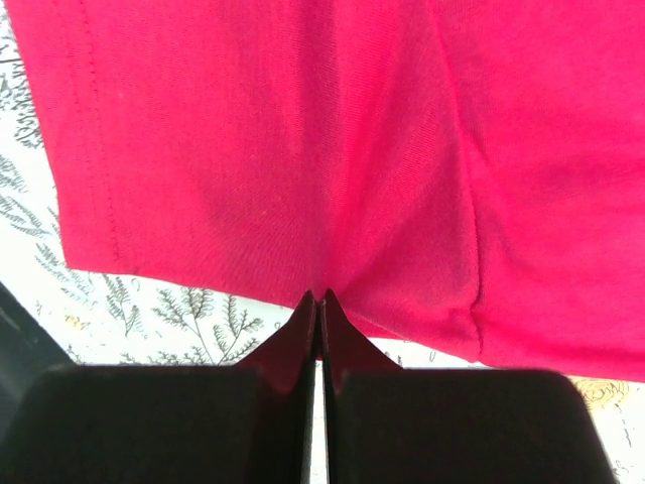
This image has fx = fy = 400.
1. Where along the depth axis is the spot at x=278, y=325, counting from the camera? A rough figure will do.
Roughly 172 millimetres.
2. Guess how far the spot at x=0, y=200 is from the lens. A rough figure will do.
Roughly 158 millimetres.
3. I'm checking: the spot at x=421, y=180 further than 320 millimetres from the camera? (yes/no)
No.
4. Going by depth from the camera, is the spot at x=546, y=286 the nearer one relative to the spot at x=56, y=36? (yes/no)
No.
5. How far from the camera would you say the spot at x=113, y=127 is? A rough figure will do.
Roughly 131 millimetres.
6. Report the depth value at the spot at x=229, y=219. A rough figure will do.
Roughly 140 millimetres.
